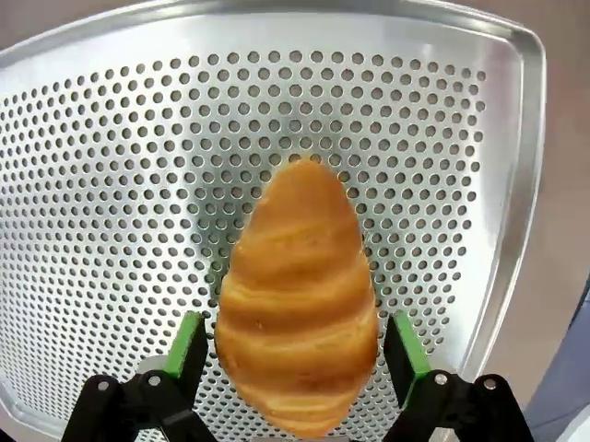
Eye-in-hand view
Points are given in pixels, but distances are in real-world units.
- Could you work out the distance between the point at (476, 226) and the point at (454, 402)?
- 0.091 meters
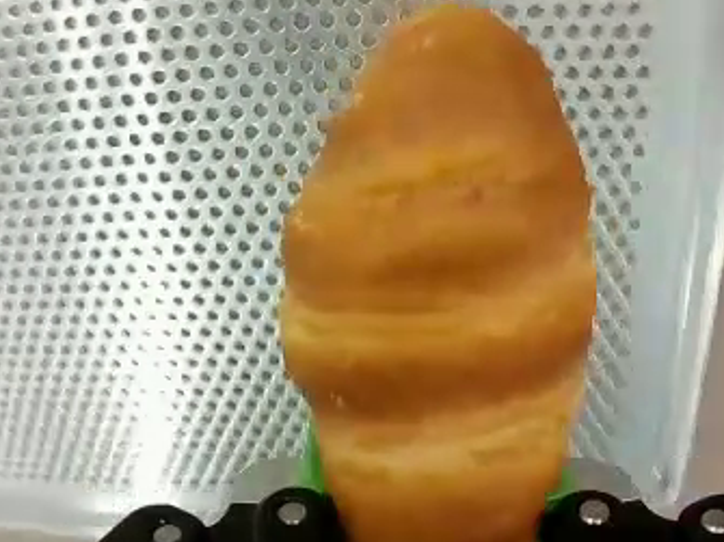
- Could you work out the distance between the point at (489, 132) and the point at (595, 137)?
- 0.164 meters
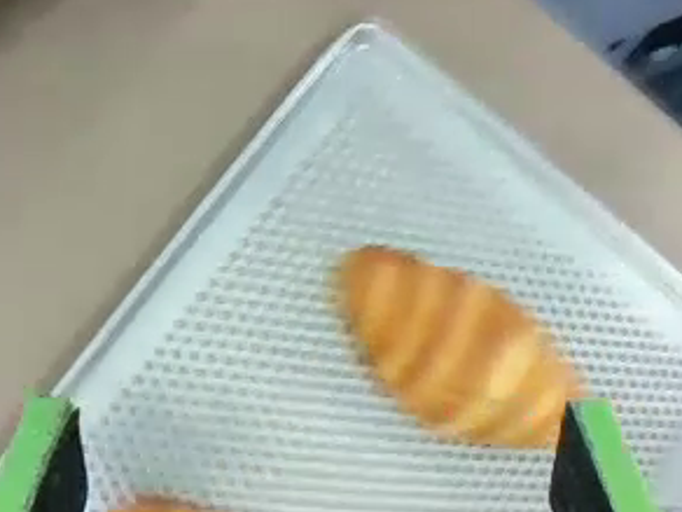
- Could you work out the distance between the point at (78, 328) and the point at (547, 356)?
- 0.218 meters
